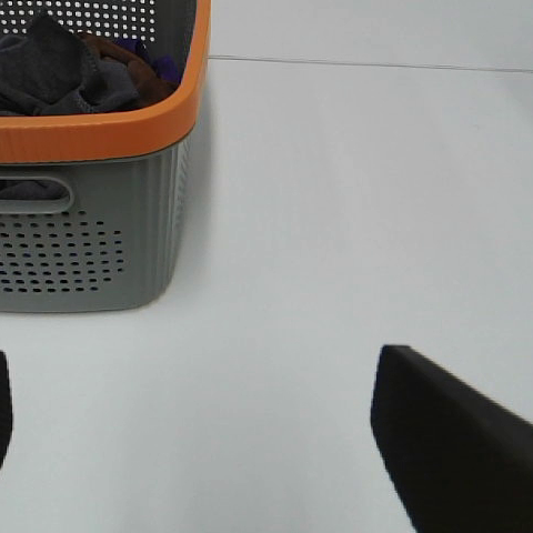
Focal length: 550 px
Want the towel near (43, 76) closer to the image centre? Push it from which side, left or right? Answer: left
If you cut the photo in half but wanted to keep the part of the grey perforated basket near (27, 250), which half would you throw away, right or left? Answer: right
